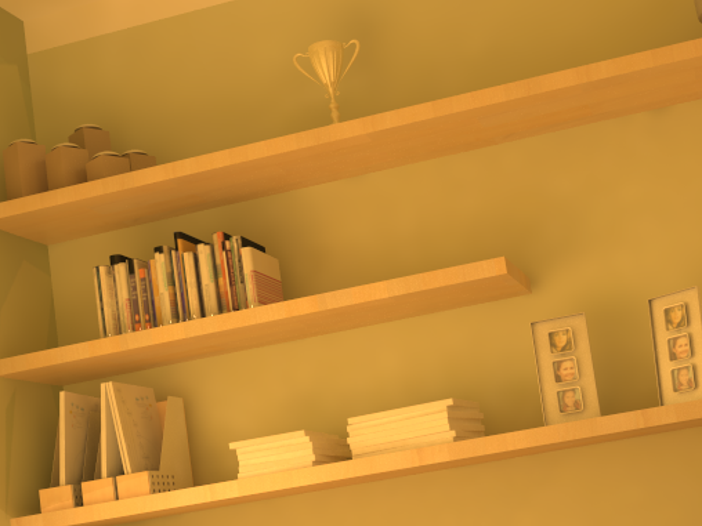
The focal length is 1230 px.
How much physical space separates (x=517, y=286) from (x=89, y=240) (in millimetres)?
1257

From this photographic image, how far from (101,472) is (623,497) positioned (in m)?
1.32

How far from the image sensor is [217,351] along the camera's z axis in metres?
3.25

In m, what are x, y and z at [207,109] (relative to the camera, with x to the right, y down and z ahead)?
(-0.38, -0.41, 3.46)

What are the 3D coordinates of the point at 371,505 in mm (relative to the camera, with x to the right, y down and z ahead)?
(50, 620, 3100)

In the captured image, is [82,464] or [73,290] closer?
[82,464]

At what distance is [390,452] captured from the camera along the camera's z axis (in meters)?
2.86

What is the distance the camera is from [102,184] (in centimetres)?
317

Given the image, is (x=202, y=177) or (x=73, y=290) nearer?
(x=202, y=177)

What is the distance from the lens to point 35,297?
11.2 ft

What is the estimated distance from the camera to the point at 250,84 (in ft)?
11.2

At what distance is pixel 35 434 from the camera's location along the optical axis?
3277 millimetres

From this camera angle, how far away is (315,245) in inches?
129

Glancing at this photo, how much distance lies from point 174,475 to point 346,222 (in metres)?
0.79

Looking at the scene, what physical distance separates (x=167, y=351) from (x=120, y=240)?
45 cm

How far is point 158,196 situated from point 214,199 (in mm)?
157

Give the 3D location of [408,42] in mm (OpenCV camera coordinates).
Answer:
(155, -580, 3294)

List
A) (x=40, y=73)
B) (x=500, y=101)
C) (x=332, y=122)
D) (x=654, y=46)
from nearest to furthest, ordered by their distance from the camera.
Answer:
(x=500, y=101) → (x=654, y=46) → (x=332, y=122) → (x=40, y=73)

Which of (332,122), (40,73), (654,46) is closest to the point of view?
(654,46)

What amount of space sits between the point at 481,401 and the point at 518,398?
10 cm

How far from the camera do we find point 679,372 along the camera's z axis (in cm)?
271

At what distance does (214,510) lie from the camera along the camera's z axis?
324 cm
